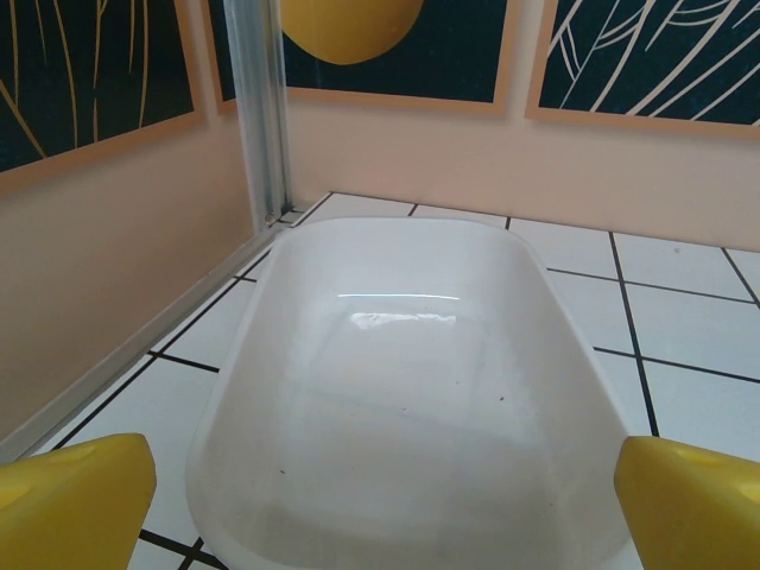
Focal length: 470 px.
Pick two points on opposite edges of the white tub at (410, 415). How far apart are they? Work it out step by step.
Actual size ≈ 16.3 cm
Edges: (214, 394), (608, 394)
Size in the image = 608 - 214 = 394 px
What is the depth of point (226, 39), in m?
0.439
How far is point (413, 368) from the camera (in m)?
0.296
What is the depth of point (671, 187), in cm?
42.9
